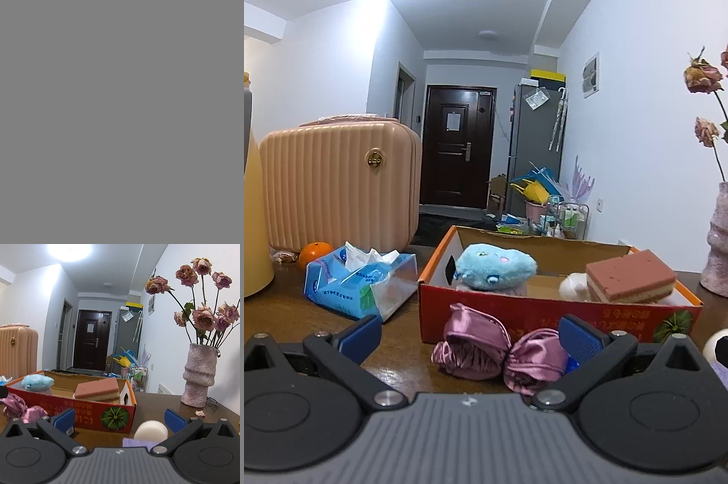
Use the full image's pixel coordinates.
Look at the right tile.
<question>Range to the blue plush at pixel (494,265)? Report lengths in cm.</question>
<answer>It's about 28.0 centimeters away.</answer>
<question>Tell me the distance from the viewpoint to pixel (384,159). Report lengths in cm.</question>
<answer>Close to 37.7 centimeters.</answer>
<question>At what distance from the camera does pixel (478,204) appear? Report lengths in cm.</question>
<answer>The camera is 469.5 centimeters from pixel (478,204).</answer>
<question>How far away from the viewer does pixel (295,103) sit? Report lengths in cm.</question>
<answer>Around 214.9 centimeters.</answer>
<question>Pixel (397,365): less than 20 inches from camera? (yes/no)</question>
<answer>yes</answer>
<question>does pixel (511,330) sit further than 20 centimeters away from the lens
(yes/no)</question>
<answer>yes</answer>
